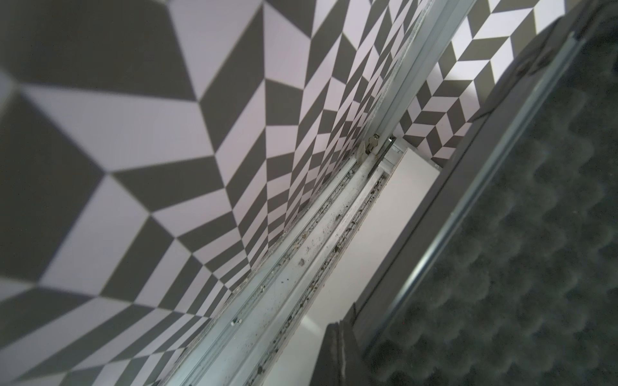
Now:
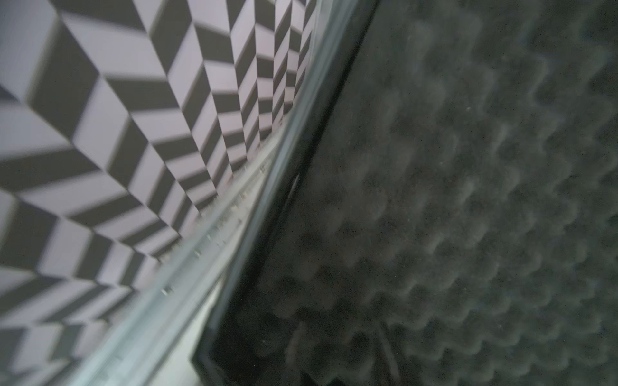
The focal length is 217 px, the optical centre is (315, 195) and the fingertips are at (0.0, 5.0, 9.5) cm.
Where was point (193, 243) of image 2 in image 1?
[261, 278]
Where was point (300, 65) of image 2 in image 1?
[357, 114]
